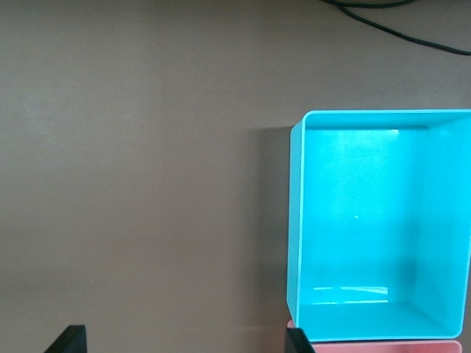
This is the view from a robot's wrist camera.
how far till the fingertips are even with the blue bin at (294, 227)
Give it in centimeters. 34.2cm
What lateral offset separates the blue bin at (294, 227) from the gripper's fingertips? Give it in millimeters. 138mm to the right
